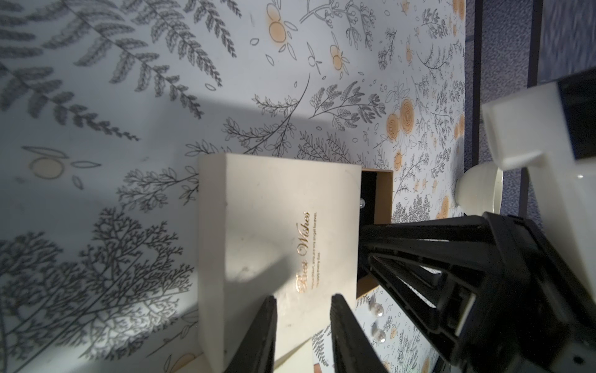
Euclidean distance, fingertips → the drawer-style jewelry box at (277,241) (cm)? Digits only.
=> 2.8
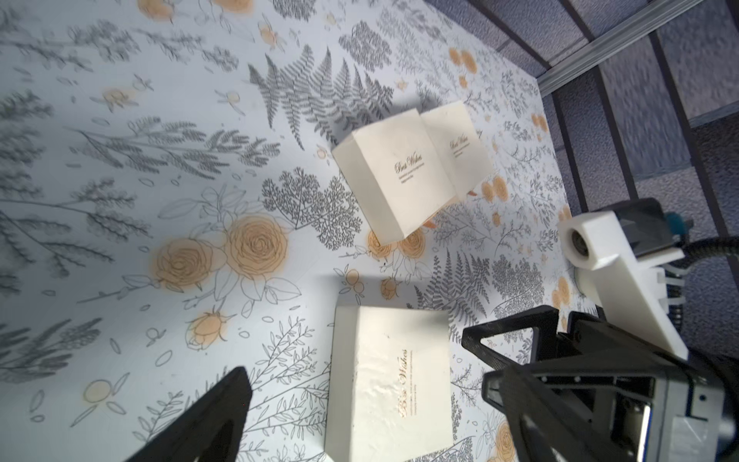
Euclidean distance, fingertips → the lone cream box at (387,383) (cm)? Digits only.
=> 9.6
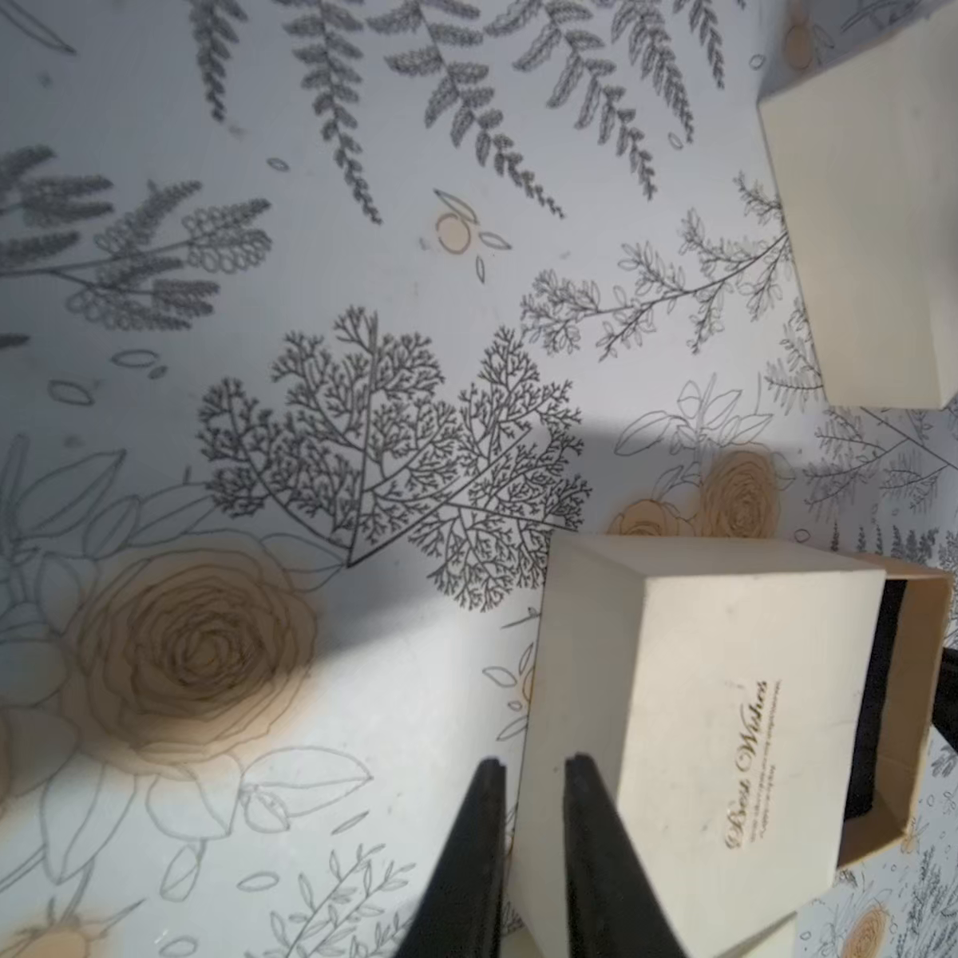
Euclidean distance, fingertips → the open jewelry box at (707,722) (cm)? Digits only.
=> 4.8
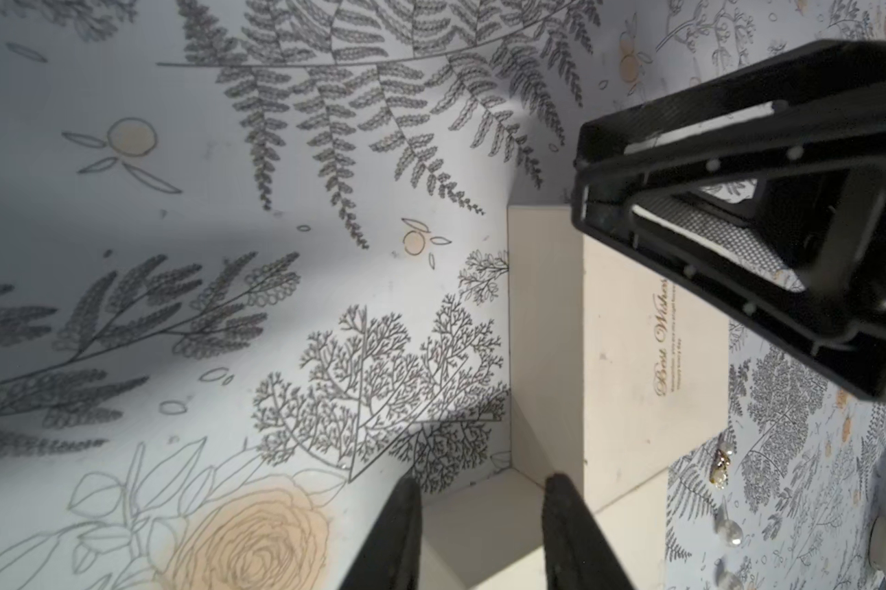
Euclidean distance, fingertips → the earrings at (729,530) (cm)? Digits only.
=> 25.9
